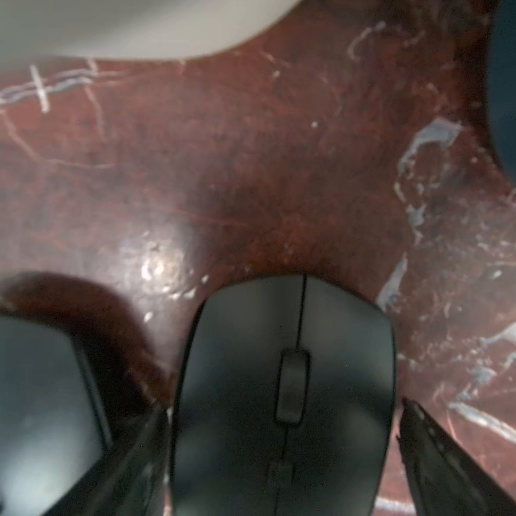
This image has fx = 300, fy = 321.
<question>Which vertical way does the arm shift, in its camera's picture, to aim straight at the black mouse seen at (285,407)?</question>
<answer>up</answer>
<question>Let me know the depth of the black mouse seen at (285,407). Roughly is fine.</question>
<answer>72 millimetres</answer>
